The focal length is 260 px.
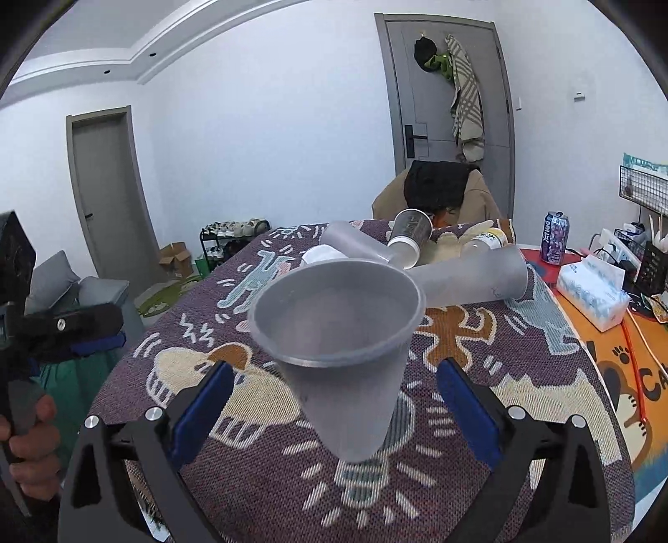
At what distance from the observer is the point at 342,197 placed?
6.019 feet

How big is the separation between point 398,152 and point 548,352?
1.677m

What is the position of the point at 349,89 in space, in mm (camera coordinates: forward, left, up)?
(1402, -109, 1376)

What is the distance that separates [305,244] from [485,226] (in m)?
0.442

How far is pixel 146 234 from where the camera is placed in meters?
2.236

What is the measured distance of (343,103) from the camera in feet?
4.814

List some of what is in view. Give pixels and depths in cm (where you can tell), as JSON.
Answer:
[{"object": "patterned blanket", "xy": [480, 472], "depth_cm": 14.5}, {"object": "drink can", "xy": [554, 238]}]

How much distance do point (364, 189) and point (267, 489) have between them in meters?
1.848

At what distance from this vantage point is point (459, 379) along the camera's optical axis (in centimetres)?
8.9

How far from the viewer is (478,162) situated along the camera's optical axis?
4.640 feet

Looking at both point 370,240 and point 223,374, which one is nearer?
point 223,374

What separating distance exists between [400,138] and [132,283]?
284.4 centimetres

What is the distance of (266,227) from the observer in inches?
79.84

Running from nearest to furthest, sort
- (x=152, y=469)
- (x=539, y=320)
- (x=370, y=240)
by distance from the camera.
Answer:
(x=152, y=469), (x=539, y=320), (x=370, y=240)

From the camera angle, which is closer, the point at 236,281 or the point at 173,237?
the point at 236,281

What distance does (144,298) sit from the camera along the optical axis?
2.252 metres

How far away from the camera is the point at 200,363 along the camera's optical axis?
0.302 metres

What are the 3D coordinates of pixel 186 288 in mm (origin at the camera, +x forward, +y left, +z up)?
(2278, 1481, -20)
